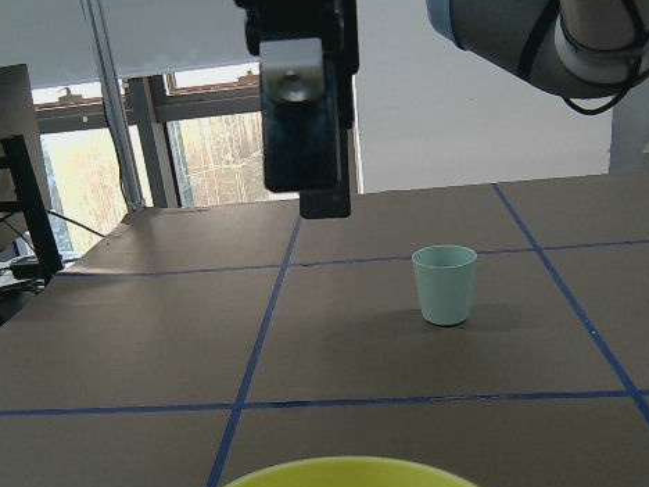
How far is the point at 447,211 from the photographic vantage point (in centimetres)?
123.6

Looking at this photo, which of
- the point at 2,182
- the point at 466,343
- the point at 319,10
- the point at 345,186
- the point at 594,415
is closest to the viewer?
the point at 319,10

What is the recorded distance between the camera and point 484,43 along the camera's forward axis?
21.88 inches

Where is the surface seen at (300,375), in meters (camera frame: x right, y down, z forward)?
(-0.028, 0.150, 0.725)

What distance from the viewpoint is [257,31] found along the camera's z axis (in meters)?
0.174

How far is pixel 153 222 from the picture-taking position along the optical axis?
1.342 m

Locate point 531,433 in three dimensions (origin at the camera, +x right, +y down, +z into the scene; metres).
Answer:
(0.191, 0.175, 0.593)

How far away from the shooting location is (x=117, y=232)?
1.302 meters

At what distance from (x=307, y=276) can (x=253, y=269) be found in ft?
0.329

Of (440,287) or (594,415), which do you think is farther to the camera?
(440,287)

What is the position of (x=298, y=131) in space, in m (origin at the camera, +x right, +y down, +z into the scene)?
(-0.007, -0.030, 0.174)

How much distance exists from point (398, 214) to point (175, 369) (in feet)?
2.023

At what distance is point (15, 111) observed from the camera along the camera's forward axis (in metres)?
1.243

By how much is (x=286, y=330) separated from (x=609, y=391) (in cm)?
38.4

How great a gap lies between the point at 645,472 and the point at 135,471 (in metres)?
0.447

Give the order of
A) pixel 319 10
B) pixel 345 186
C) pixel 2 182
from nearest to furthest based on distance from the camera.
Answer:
1. pixel 319 10
2. pixel 345 186
3. pixel 2 182

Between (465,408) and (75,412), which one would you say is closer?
(465,408)

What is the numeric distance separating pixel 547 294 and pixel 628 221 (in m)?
0.328

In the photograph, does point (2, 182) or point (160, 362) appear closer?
point (160, 362)

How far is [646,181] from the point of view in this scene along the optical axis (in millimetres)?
1293

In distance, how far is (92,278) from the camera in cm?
107.2

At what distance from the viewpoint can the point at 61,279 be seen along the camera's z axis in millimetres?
1077

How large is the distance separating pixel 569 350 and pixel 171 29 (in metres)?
2.224
